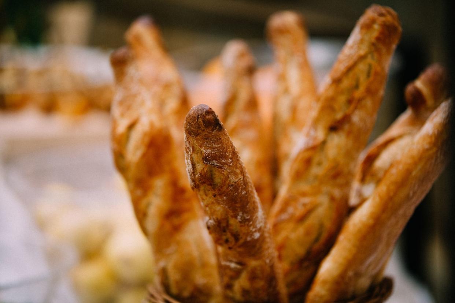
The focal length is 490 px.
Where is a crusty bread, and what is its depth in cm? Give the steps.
Position in the image: (333, 148)
Opposite edges: (287, 286), (383, 7)
Span in the image = sqrt((383 - 287)**2 + (286 - 7)**2) = 295 px
True span ~ 27.0 cm
Depth = focal length * true span / span in the image = 490 * 27.0 / 295 = 44.8 cm
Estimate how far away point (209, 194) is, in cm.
36.7
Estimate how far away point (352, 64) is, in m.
0.44
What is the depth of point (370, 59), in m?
0.44
